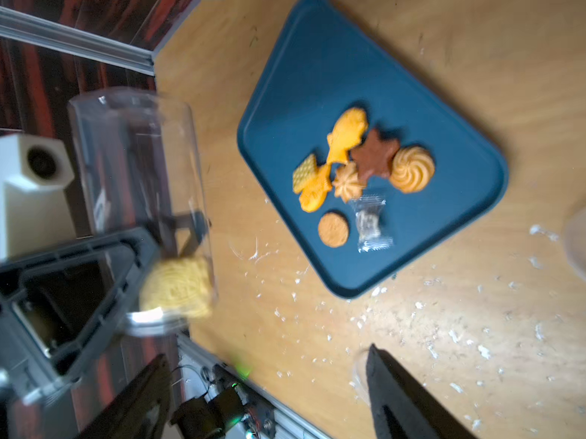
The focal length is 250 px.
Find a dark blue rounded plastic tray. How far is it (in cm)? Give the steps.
Position in the image: (330, 66)
Endpoints: (285, 23), (432, 248)
Size in pixels = √((432 - 285)² + (248 - 23)²) = 269 px
Actual size ≈ 31.0 cm
Depth = focal length × actual size / size in pixels = 250 × 31.0 / 269 = 28.8 cm
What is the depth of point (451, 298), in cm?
24.7
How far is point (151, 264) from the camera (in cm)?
12.8
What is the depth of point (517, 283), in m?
0.212
